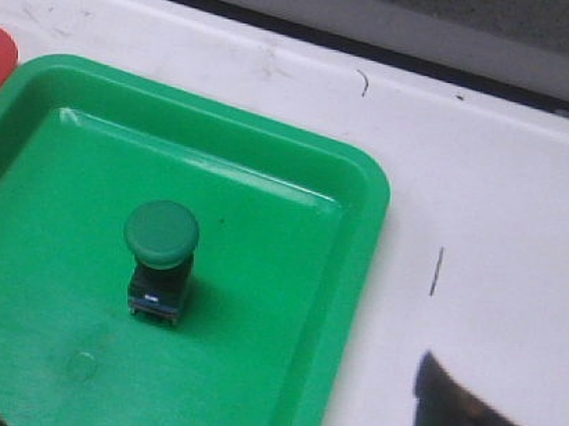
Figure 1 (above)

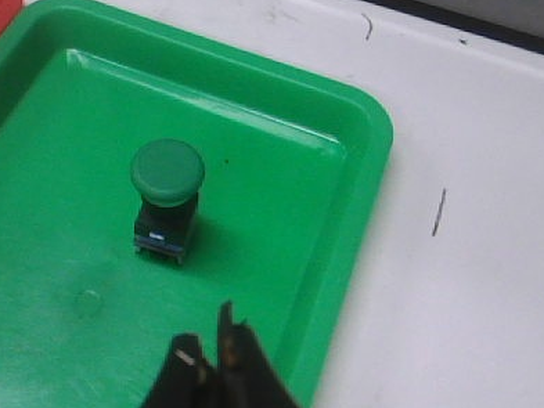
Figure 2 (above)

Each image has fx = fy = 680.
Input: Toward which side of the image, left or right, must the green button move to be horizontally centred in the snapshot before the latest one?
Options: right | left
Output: right
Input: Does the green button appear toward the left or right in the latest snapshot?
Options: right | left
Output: left
